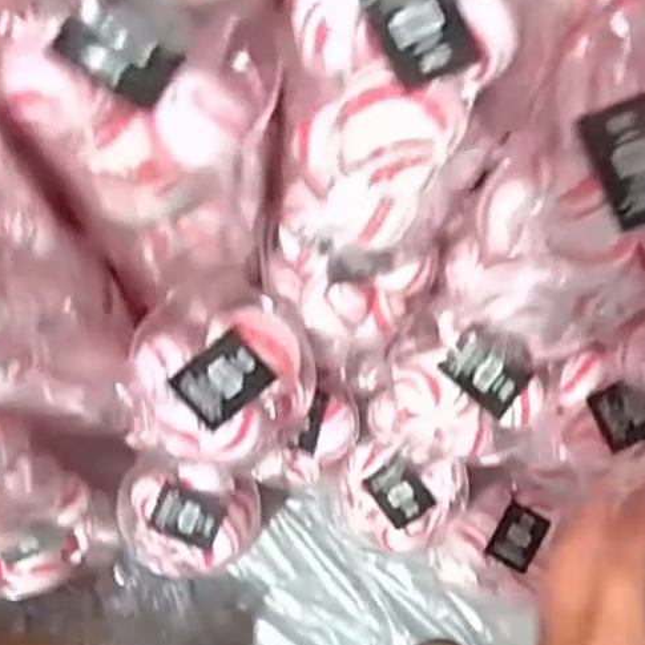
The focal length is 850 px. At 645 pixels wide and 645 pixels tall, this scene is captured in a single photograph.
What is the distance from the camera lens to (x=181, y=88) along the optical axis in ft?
1.426

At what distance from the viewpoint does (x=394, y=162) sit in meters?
0.460

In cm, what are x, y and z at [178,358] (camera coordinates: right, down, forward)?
(-9.9, 2.9, 63.0)

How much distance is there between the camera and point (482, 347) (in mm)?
636

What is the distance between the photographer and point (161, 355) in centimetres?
63.0

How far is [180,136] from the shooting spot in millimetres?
440

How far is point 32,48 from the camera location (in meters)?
0.429

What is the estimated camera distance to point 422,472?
2.723 feet

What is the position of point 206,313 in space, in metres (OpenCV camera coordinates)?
(-0.087, -0.003, 0.702)

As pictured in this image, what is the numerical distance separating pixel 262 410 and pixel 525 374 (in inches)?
7.86

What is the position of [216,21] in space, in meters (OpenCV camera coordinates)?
(-0.046, -0.136, 0.450)

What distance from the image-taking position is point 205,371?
623 mm

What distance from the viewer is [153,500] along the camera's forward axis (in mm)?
811

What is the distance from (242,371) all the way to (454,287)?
6.50 inches
